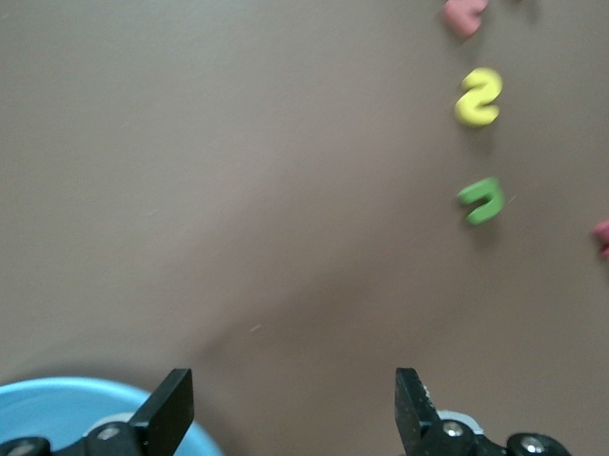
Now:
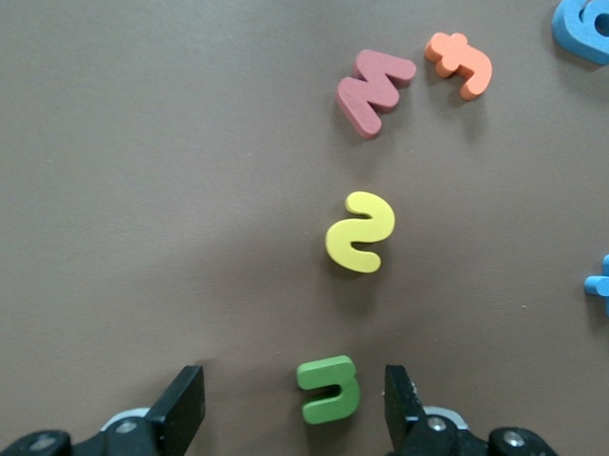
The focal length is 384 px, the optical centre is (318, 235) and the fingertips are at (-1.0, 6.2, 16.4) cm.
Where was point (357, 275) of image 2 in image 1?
[481, 127]
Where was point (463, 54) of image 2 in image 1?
out of view
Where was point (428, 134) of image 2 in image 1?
[505, 24]
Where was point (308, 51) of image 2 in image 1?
out of view
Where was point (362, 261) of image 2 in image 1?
[484, 116]
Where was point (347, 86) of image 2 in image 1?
[451, 4]
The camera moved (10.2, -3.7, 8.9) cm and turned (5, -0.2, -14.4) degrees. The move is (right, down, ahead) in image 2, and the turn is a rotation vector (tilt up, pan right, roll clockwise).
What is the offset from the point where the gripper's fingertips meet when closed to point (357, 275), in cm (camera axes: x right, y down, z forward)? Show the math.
In image 1: (481, 127)
Lens distortion: small
Without the rotation = (481, 127) rotated by (-5, 0.2, 14.4) degrees = (497, 205)
Disparity in x = 497 − 357 = 140 px
Pixels from centre = 497 − 318 = 179 px
Depth = (focal length × move right − pixels from centre × move ahead) ÷ disparity = (384 × 10.2 − 179 × 8.9) ÷ 140 = (3916.8 − 1593.1) ÷ 140 = 2323.7 ÷ 140 = 16.6 cm
Right of the camera = (x − centre x) × depth ÷ focal length = (357 − 318) × 16.6 ÷ 384 = 1.7 cm
Down from the camera = (y − centre y) × depth ÷ focal length = (275 − 235) × 16.6 ÷ 384 = 1.7 cm
From the fingertips = (right, down, depth) − fingertips = (1.7, 1.7, 16.6) − (-1.0, 6.2, 16.4) = (2.7, -4.5, 0.2) cm
Between the fingers? no
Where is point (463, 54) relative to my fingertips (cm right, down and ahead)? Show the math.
In image 1: out of view, so can't triangulate
Depth ≈ 16.0 cm
Right of the camera = (x − centre x) × depth ÷ focal length = (463 − 318) × 16.0 ÷ 384 = 6.0 cm
Down from the camera = (y − centre y) × depth ÷ focal length = (54 − 235) × 16.0 ÷ 384 = -7.5 cm
From the fingertips = (right, down, depth) − fingertips = (6.0, -7.5, 16.0) − (-1.0, 6.2, 16.4) = (7.0, -13.7, -0.4) cm
Between the fingers? no
